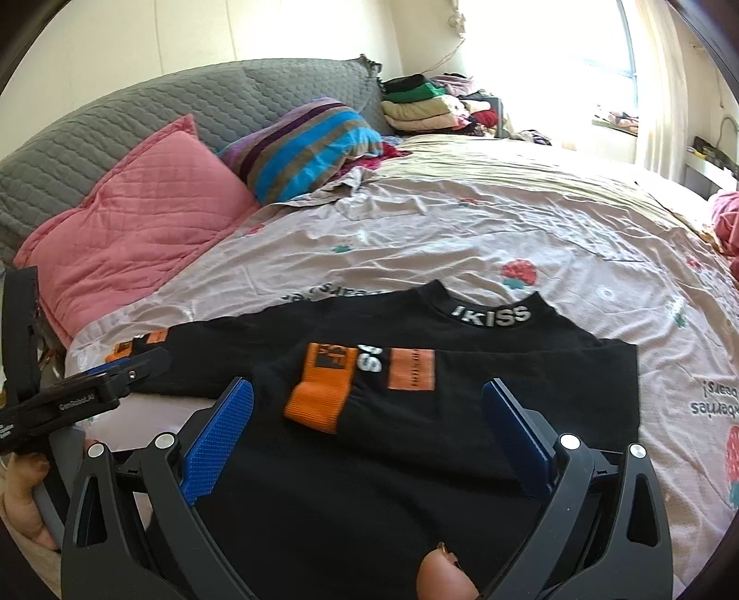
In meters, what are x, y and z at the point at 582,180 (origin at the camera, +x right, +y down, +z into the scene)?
(0.722, -0.412, 0.682)

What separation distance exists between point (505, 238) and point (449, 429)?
1.183 ft

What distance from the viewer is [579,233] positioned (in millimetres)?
415

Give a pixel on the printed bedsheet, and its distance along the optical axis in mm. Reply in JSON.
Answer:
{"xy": [531, 221], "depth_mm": 471}

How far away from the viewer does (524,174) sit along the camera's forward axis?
0.74 meters

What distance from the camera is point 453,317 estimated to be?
312 millimetres

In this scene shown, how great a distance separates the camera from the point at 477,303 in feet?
1.11

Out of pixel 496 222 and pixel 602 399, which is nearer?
pixel 602 399

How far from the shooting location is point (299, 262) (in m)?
0.47

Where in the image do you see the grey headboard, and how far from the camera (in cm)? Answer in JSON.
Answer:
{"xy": [161, 106], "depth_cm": 54.6}

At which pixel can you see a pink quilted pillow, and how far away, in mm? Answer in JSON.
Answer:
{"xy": [138, 221], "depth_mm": 510}

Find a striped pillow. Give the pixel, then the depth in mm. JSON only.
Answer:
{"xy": [305, 147], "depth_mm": 731}

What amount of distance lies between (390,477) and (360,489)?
24 mm

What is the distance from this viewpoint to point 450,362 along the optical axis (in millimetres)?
266

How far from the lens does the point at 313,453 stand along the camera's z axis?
205 millimetres

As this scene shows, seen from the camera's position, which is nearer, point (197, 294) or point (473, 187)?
point (197, 294)

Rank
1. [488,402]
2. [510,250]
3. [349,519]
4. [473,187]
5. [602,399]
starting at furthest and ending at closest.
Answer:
[473,187] → [510,250] → [602,399] → [349,519] → [488,402]

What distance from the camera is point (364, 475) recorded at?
0.18 m

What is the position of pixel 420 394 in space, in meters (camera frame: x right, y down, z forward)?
(0.048, 0.084, 0.246)

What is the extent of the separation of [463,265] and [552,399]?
0.24 meters

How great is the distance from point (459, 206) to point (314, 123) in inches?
22.96
